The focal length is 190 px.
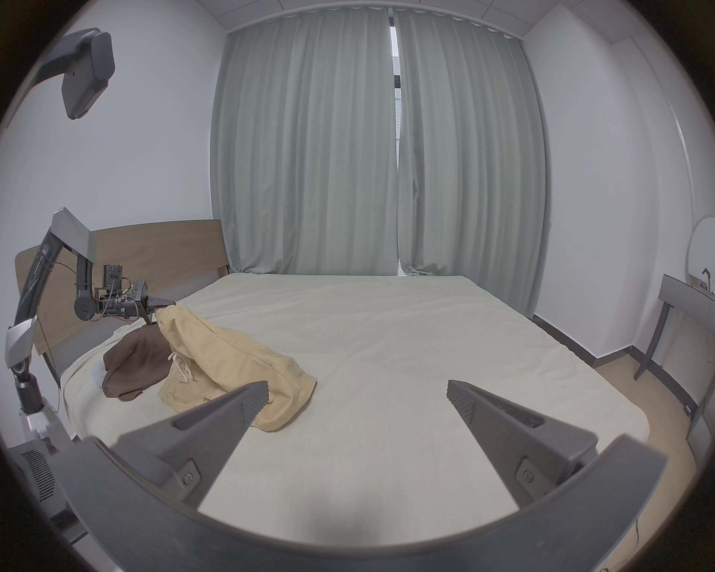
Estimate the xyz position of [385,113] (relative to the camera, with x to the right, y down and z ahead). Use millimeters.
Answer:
(206, -1242, 1090)

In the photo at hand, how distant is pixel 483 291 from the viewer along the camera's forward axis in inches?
43.27

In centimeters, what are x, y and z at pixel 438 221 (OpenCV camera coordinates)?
(59.0, -47.4, 129.6)

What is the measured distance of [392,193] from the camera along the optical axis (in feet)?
4.179

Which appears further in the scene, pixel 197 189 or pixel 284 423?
pixel 197 189

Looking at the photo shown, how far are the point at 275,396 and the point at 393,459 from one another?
0.849ft

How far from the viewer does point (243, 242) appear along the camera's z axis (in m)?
1.439

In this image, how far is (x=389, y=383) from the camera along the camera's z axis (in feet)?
1.441

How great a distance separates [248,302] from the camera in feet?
3.016

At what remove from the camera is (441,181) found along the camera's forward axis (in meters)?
1.194

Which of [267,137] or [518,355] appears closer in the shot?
[518,355]

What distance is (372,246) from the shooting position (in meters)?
1.423

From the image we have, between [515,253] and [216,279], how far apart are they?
2.469 metres

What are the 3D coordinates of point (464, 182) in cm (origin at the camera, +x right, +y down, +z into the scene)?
(79.9, -77.4, 122.1)

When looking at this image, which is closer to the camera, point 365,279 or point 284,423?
point 284,423

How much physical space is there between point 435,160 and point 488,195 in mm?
497

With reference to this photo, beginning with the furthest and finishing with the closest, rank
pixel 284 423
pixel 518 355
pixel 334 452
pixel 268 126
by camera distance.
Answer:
pixel 268 126, pixel 518 355, pixel 284 423, pixel 334 452

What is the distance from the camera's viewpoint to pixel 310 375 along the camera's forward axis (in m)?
0.453

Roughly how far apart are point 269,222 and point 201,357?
1.287 m

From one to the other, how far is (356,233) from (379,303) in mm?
667

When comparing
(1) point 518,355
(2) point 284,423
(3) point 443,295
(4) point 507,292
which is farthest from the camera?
(4) point 507,292

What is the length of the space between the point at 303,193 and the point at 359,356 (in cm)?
123.3

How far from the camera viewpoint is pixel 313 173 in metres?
1.267
